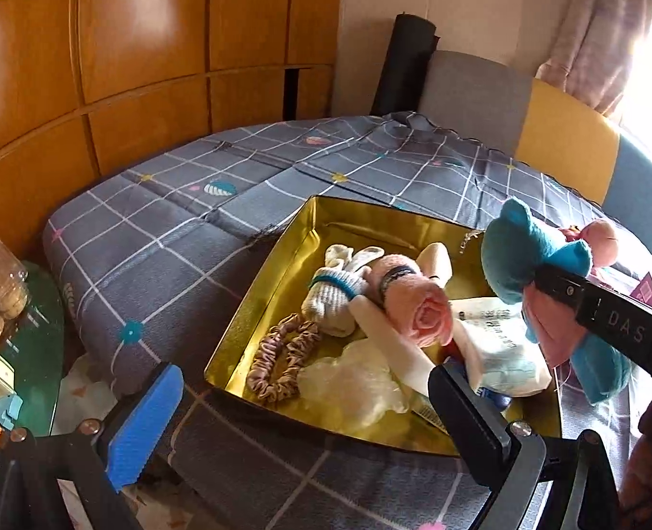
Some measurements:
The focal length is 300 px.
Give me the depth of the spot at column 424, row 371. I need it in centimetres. about 18.3 centimetres
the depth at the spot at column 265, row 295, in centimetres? about 27.7 centimetres
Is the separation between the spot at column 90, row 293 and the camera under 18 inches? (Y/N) Y
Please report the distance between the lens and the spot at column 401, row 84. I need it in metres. about 0.958 metres
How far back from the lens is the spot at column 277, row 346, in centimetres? about 23.9 centimetres
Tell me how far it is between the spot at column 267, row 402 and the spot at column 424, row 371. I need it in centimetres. about 12.2 centimetres
